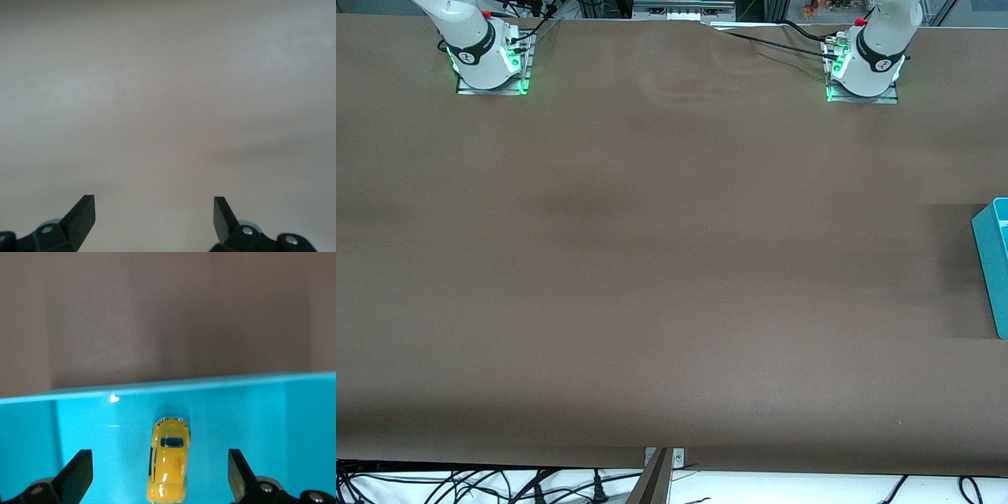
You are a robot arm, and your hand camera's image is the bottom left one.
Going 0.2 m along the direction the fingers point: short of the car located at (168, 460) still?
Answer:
no
